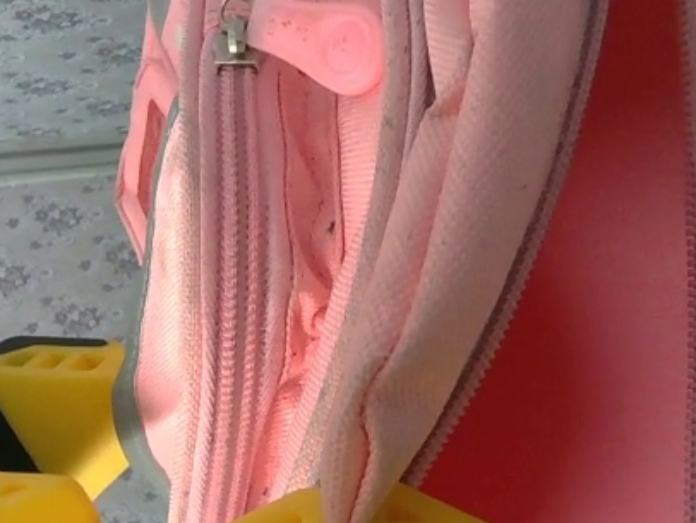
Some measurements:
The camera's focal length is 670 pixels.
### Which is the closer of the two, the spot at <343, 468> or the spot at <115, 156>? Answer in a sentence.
Of the spot at <343, 468> and the spot at <115, 156>, the camera is closer to the spot at <343, 468>.

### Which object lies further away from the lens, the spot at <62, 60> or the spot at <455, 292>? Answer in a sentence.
In terms of distance to the camera, between the spot at <62, 60> and the spot at <455, 292> the larger belongs to the spot at <62, 60>.

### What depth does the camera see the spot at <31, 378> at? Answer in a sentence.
The picture puts the spot at <31, 378> at a depth of 19.6 cm.

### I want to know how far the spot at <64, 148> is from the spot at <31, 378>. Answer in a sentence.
The spot at <31, 378> lies at a distance from the spot at <64, 148> of about 59.8 cm.

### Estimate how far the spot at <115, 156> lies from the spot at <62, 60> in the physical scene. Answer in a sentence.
In the real scene, the spot at <62, 60> and the spot at <115, 156> are separated by 19.6 cm, point to point.

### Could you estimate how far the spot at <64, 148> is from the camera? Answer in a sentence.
Seen from the camera, the spot at <64, 148> lies at a depth of 72.9 cm.

